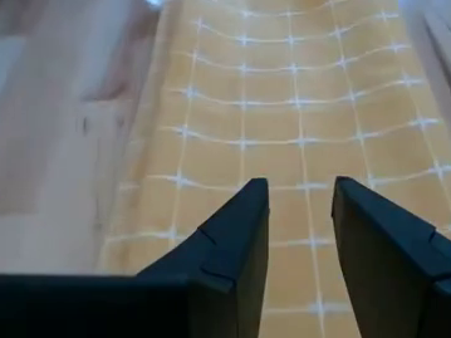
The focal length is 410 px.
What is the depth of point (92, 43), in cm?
31.2
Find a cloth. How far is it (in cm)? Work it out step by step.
Location: (298, 111)
Edge pixels: (111, 223), (431, 95)
Apparent span = √((431 - 111)² + (223 - 95)²) = 345 px
Physical span ≈ 20.8 cm
Distance = focal length · physical span / apparent span = 410 · 20.8 / 345 = 24.7 cm
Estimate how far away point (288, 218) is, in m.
0.21
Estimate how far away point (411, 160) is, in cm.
23.2
